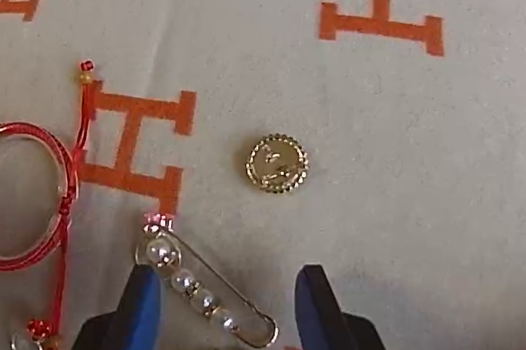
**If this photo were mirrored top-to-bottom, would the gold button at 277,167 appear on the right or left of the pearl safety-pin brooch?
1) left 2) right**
2

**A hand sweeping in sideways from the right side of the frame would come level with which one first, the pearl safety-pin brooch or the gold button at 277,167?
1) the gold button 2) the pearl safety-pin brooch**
1

